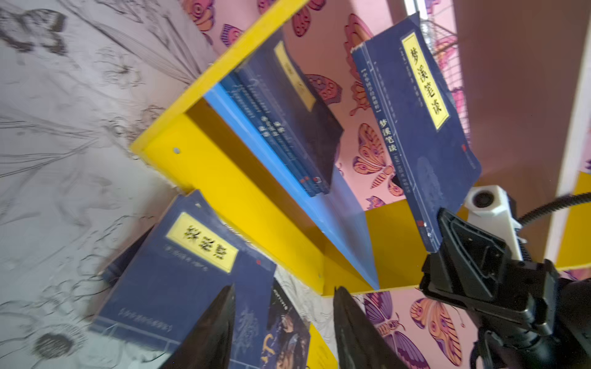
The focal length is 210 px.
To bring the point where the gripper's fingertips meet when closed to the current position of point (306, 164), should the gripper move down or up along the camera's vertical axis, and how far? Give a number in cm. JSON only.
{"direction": "up", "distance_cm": 7.0}

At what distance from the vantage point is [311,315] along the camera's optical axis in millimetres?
455

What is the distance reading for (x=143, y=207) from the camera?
248 millimetres

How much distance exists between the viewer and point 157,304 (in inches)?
8.11

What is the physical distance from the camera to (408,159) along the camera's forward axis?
0.584ft

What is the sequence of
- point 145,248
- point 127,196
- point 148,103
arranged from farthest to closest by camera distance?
1. point 148,103
2. point 127,196
3. point 145,248

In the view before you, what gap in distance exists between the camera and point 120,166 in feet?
0.793

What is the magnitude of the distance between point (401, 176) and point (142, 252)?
254 mm

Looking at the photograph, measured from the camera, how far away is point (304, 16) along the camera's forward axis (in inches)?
18.24

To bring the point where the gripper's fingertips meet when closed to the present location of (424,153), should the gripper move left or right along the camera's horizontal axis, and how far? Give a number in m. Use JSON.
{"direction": "right", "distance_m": 0.134}

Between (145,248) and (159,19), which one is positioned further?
(159,19)

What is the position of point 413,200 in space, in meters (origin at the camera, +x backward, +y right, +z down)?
(-0.179, 0.113, 0.017)

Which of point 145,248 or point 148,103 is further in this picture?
point 148,103

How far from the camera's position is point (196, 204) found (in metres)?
0.255

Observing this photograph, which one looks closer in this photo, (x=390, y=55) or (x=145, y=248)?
(x=390, y=55)

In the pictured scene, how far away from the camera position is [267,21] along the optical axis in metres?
0.153

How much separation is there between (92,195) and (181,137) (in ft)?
0.432

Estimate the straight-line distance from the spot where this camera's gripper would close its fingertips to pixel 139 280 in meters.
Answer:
0.180

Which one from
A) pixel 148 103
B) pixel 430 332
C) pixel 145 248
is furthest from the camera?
pixel 430 332

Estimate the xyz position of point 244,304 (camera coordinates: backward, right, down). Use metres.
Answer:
(-0.271, -0.051, 0.152)

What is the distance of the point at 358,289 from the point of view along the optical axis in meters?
0.480

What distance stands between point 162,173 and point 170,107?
105mm

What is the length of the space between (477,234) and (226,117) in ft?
0.903

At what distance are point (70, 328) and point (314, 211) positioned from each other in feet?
0.866

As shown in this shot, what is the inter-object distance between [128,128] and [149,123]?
0.030 meters

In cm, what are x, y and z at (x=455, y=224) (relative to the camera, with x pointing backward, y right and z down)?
(-20.2, 16.8, 4.0)

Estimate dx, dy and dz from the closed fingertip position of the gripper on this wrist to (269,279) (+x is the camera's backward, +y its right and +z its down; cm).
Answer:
(-22.2, -2.1, 9.0)
